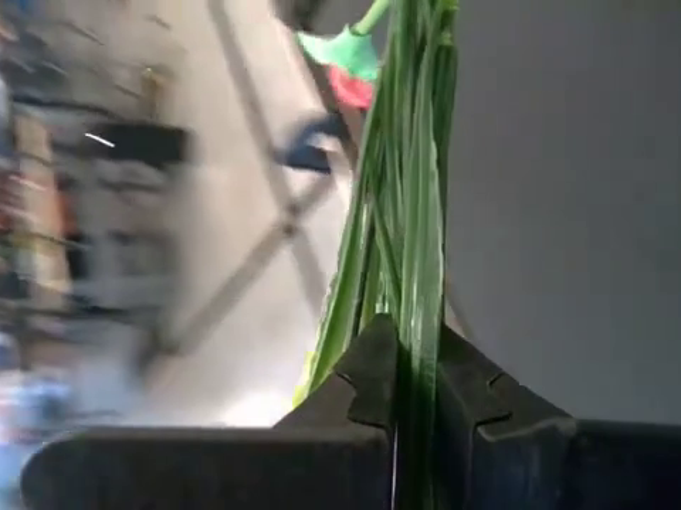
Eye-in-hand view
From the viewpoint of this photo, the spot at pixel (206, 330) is 10.7 ft away.
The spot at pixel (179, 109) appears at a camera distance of 11.2 ft.
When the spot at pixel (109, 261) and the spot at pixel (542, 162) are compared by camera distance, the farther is the spot at pixel (109, 261).
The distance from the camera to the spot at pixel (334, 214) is 6.5 ft.
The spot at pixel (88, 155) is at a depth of 10.2 ft.
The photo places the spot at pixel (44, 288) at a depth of 10.9 ft.
